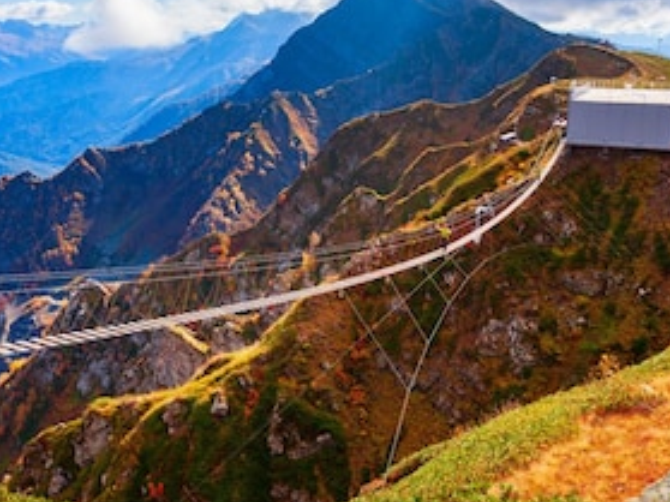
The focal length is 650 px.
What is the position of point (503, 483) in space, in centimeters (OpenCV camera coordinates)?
(520, 740, 2235)

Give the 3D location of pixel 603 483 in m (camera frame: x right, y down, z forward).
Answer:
(8.15, 7.14, 21.99)

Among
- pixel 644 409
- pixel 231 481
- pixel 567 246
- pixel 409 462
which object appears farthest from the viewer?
pixel 567 246

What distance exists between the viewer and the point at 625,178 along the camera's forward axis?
5431cm

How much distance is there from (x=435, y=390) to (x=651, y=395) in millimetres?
20137

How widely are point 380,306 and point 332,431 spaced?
1093cm

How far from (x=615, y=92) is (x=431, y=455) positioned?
139 ft

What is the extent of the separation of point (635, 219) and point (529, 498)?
36992 mm

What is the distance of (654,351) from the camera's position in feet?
148

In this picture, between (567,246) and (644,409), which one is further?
(567,246)

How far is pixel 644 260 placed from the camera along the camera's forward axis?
163 feet

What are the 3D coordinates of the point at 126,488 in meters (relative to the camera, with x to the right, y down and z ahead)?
(-14.78, 16.44, 45.16)

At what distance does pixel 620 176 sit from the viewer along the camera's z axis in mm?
54612

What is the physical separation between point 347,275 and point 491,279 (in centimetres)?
1218

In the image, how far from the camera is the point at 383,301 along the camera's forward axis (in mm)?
51784

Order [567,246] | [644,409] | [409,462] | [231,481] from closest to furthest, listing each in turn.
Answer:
1. [644,409]
2. [409,462]
3. [231,481]
4. [567,246]

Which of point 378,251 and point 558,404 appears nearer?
point 558,404

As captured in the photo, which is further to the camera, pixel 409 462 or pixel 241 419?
pixel 241 419

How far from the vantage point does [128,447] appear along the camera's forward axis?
158 ft

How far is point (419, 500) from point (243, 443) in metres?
26.7

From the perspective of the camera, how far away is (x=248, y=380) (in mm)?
47982

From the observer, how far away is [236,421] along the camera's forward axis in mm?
46107

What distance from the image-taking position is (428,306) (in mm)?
50459
